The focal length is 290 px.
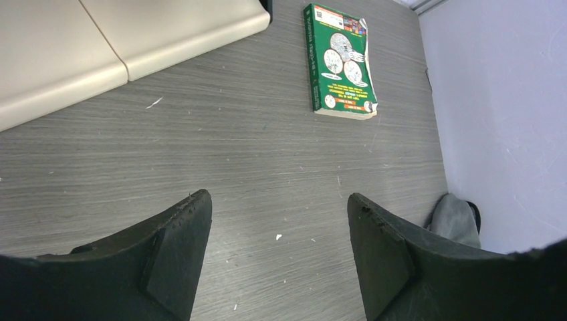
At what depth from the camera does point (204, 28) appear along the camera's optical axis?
14.50 inches

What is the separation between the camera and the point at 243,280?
14.66 inches

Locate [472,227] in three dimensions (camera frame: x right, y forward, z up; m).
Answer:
(0.416, 0.630, -0.142)

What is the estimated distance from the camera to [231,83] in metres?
0.409

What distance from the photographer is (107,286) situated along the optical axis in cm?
6.1

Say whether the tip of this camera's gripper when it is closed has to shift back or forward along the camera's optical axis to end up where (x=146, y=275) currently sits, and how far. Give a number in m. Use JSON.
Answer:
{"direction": "back", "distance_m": 0.072}

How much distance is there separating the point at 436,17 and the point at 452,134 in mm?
310

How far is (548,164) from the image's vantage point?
57.4 centimetres

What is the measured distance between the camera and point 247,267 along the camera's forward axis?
37.9 cm

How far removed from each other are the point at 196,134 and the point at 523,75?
0.677m

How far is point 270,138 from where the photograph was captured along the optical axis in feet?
1.420

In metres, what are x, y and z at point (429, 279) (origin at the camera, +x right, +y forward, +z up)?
(0.033, 0.065, -0.027)

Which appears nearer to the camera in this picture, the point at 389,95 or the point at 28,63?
the point at 28,63

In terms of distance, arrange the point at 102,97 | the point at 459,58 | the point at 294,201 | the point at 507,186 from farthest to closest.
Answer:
the point at 459,58
the point at 507,186
the point at 294,201
the point at 102,97

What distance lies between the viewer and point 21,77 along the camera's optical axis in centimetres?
25.7

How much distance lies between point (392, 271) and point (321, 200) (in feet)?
1.265

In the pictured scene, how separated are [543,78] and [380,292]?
720 mm

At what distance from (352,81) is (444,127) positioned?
36.1 cm

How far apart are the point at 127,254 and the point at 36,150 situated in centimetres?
28.9

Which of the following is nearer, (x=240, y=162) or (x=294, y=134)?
(x=240, y=162)

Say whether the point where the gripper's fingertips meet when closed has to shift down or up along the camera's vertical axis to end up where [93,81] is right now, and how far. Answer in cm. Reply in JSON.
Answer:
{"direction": "up", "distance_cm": 10.0}

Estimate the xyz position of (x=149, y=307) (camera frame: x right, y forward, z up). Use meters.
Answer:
(-0.037, 0.080, -0.040)

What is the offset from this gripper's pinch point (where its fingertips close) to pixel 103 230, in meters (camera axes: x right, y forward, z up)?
(-0.183, 0.146, -0.052)

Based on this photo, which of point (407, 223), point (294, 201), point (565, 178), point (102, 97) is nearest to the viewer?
point (407, 223)

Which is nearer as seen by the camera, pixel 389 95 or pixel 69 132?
pixel 69 132

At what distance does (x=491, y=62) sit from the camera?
25.53 inches

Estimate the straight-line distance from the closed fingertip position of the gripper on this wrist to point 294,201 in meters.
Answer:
0.294
